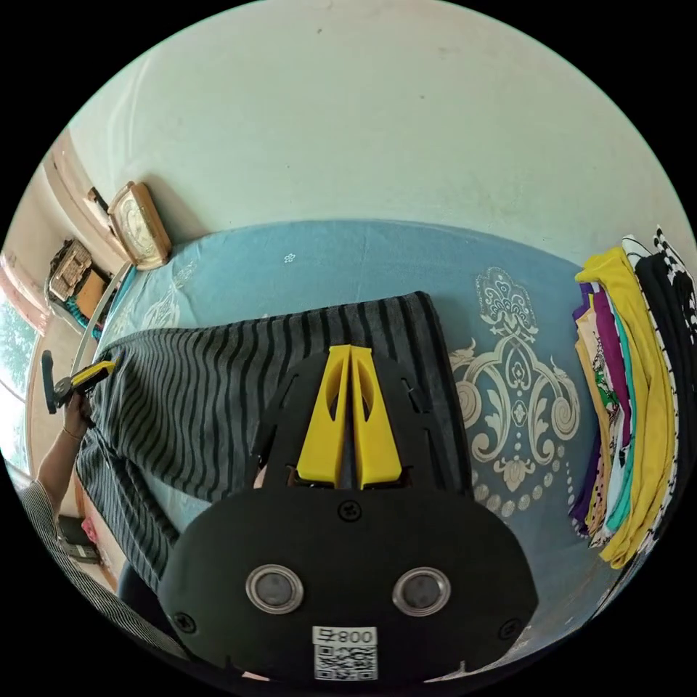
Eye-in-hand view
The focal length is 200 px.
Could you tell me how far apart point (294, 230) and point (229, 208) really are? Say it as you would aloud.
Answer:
twenty-seven centimetres
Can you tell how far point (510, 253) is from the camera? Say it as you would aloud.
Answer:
thirty-two centimetres
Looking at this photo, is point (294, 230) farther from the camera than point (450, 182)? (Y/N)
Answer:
Y
